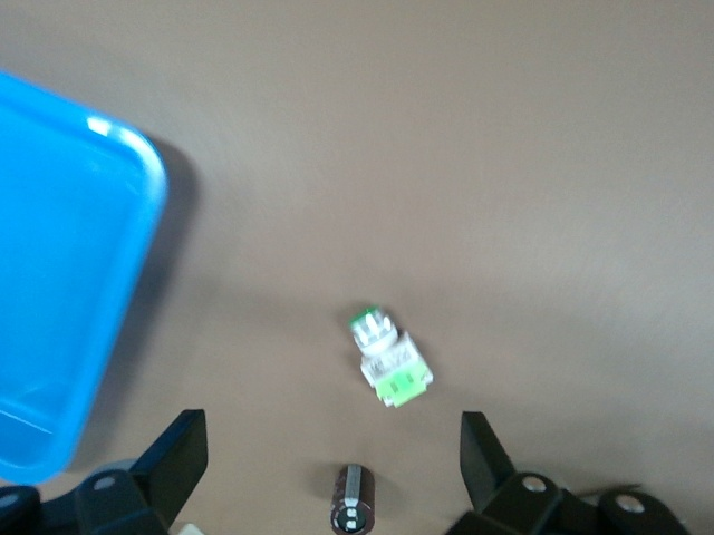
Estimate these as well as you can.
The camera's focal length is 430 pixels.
How should I move — left/right, up/down — so the gripper aims at the capacitor at (349, 499)? Use inches. Format: JSON Positive means right and down.
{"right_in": 0.1, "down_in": 3.7}

How much reach is still needed along the approach axis to get level with the capacitor at (349, 499)? Use inches. Format: JSON
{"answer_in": 4.1}

